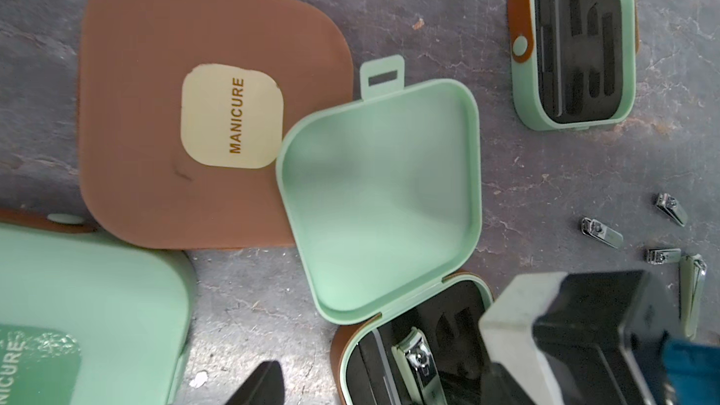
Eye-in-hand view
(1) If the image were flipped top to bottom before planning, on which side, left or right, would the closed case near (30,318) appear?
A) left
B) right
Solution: A)
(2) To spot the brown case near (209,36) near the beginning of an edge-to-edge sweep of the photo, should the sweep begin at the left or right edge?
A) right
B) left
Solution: B)
